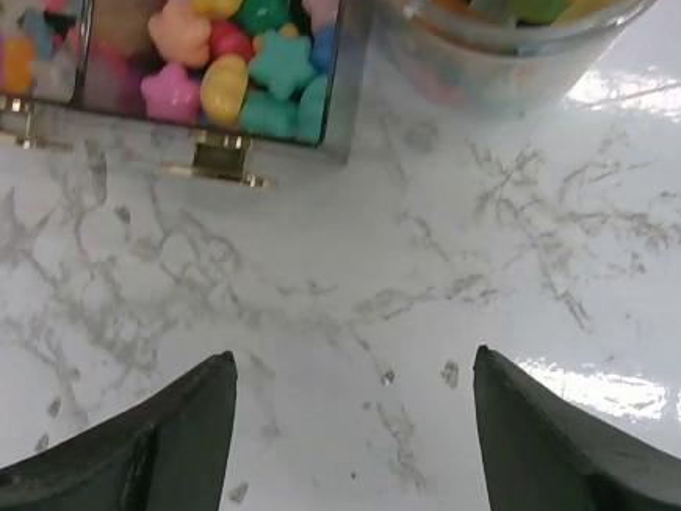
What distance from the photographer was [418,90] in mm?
235

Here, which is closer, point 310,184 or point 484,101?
point 484,101

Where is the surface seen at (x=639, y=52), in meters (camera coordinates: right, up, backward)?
(0.110, 0.074, -0.224)

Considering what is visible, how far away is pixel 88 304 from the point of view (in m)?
0.265

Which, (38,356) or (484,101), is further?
(38,356)

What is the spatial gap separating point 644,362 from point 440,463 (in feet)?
0.291

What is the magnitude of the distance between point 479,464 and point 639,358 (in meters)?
0.075

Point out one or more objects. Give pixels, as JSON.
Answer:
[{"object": "clear cup", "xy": [508, 68]}]

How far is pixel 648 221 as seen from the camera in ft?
0.744

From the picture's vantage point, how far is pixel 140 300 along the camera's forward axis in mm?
261

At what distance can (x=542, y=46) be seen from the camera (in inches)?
5.88

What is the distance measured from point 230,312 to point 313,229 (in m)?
0.049

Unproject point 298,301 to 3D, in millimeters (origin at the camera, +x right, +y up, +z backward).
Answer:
(-17, -19, -250)

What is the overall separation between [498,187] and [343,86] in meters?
0.074

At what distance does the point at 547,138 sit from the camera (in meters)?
0.231

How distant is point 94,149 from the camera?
0.856ft

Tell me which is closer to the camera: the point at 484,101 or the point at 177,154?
the point at 484,101

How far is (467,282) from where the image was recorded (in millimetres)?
239
